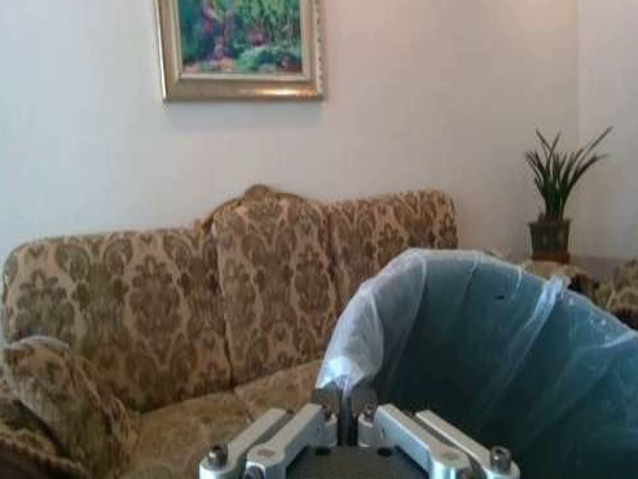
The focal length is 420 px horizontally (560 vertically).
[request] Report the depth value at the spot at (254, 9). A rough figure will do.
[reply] The spot at (254, 9) is at a depth of 2.1 m.
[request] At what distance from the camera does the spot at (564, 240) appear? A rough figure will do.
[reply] The spot at (564, 240) sits 2.7 m from the camera.
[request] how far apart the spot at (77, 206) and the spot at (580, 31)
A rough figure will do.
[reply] distance from the spot at (77, 206) to the spot at (580, 31) is roughly 3.5 m
